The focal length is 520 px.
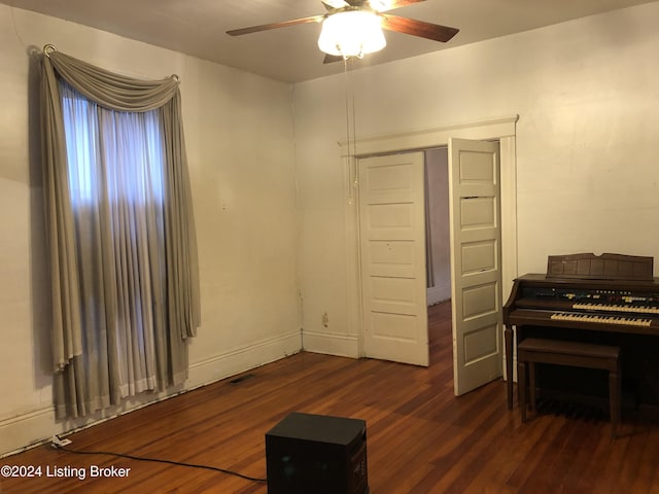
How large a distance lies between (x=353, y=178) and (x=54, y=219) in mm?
2676

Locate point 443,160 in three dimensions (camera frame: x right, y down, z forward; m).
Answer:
(1.83, -1.40, 8.41)

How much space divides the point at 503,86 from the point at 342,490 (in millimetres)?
3260

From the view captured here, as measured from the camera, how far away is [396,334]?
488 centimetres

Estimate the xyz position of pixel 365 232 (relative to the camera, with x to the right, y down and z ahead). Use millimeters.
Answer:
(342, -144, 5016)

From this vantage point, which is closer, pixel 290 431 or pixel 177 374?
pixel 290 431

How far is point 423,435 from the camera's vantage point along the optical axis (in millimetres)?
3258

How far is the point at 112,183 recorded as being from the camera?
363cm

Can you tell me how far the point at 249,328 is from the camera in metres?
4.85

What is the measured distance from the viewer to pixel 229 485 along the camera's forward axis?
2742 mm

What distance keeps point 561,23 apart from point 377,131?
1.71 m

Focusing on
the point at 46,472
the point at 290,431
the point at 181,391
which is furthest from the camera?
the point at 181,391

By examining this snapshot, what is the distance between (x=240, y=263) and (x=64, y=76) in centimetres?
210

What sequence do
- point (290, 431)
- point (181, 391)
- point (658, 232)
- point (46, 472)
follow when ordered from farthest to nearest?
point (181, 391)
point (658, 232)
point (46, 472)
point (290, 431)

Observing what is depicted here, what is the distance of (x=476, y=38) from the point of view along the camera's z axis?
4.13 metres

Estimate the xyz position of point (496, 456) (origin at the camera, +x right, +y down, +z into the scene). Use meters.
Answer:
(0.94, 1.18, 2.93)

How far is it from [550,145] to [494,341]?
1.60m

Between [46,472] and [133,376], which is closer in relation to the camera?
[46,472]

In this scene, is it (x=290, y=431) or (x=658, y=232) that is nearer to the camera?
(x=290, y=431)

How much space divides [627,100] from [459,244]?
59.5 inches

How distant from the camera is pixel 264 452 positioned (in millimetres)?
3107

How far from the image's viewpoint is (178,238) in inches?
158

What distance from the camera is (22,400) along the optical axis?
3.25 metres
